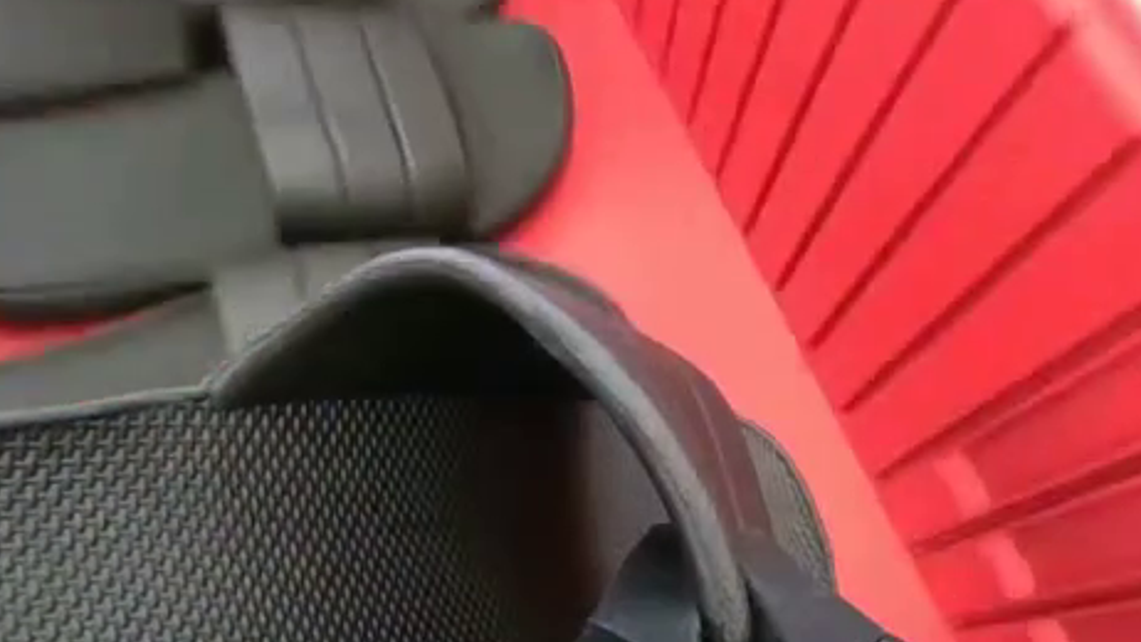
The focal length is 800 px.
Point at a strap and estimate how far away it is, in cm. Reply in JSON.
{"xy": [344, 90], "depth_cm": 30.5}
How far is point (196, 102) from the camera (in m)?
0.33
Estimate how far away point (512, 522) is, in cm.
16.3
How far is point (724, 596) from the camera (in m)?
0.08
